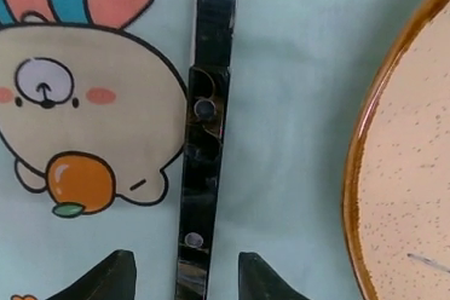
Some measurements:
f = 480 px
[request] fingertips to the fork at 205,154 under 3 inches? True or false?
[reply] true
